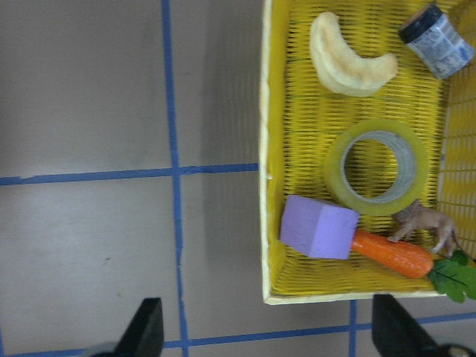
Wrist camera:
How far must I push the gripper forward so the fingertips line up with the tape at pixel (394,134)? 24 cm forward.
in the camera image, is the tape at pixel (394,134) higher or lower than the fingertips In the camera image, the tape at pixel (394,134) appears higher than the fingertips.
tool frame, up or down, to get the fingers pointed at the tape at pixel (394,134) Go up.
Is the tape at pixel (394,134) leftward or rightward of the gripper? Right, I think.
